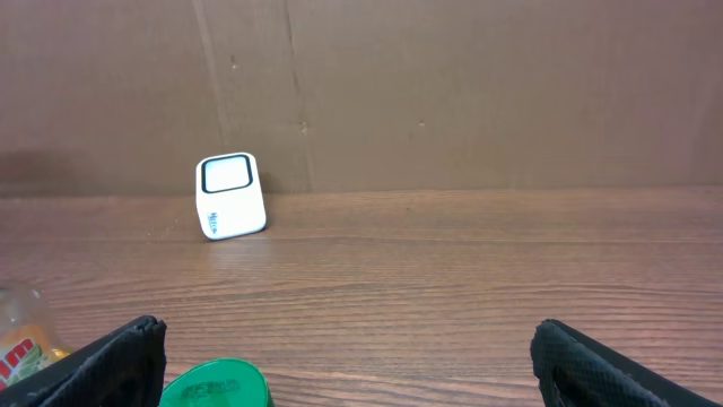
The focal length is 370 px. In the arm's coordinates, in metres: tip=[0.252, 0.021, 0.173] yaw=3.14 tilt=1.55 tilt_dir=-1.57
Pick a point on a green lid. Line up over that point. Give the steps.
Green lid: pixel (224, 383)
Spot straight below the gripper: below the picture
Gap right in the picture ≈ -0.084 m
Gap up in the picture ≈ 0.071 m
Picture right, in the arm's axes = (cos(yaw), sin(yaw)) = (cos(3.14), sin(3.14)) = (-1.000, 0.002)
Picture up, in the arm's axes = (-sin(yaw), cos(yaw)) = (-0.002, -1.000)
Move = gap right × picture right + gap up × picture up = -0.084 × (-1.000, 0.002) + 0.071 × (-0.002, -1.000) = (0.084, -0.071) m
Target = tip + move = (0.252, 0.021) + (0.084, -0.071) = (0.336, -0.050) m
Distance to move = √(0.084² + (-0.071)²) = 0.110 m
Lined up before moving (within 0.02 m)? 0.110 ≥ 0.02, so no
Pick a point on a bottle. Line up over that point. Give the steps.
Bottle: pixel (31, 346)
Spot straight below the gripper: below the picture
Gap right in the picture ≈ -0.212 m
Gap up in the picture ≈ 0.094 m
Picture right, in the arm's axes = (cos(yaw), sin(yaw)) = (cos(3.14), sin(3.14)) = (-1.000, 0.002)
Picture up, in the arm's axes = (-sin(yaw), cos(yaw)) = (-0.002, -1.000)
Move = gap right × picture right + gap up × picture up = -0.212 × (-1.000, 0.002) + 0.094 × (-0.002, -1.000) = (0.212, -0.094) m
Target = tip + move = (0.252, 0.021) + (0.212, -0.094) = (0.464, -0.073) m
Distance to move = √(0.212² + (-0.094)²) = 0.232 m
Lined up before moving (within 0.02 m)? 0.232 ≥ 0.02, so no
